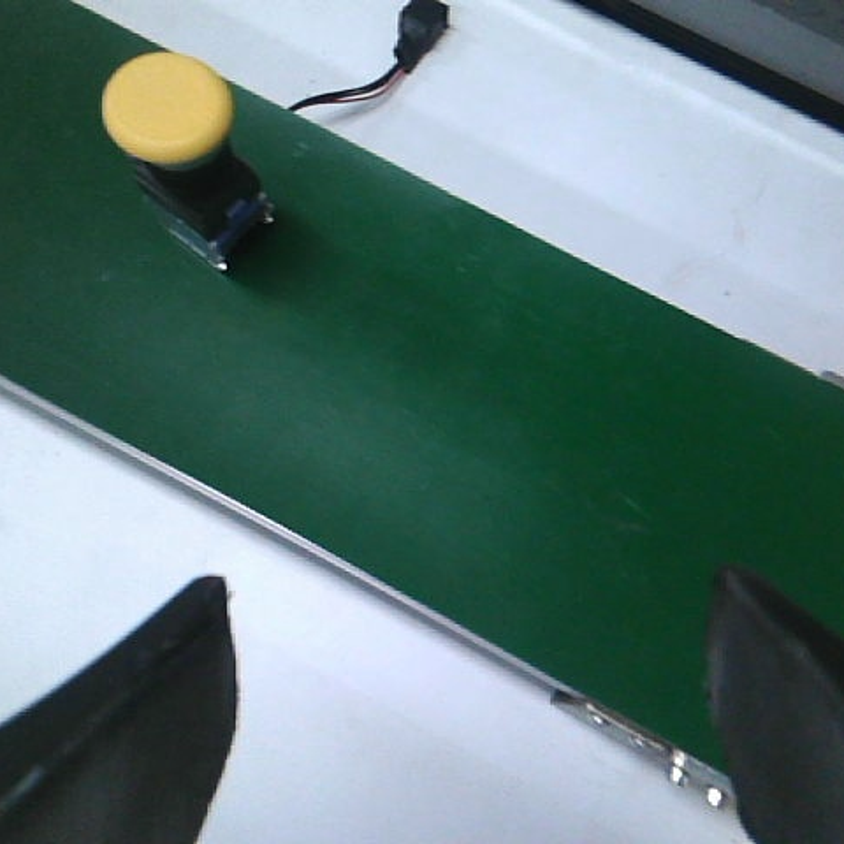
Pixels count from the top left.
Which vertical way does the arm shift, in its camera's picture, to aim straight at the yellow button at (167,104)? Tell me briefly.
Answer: I'd say up.
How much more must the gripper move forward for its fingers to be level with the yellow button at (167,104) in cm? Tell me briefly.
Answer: Approximately 18.0 centimetres.
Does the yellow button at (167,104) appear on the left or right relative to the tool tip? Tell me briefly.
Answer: Left, judging by the image.
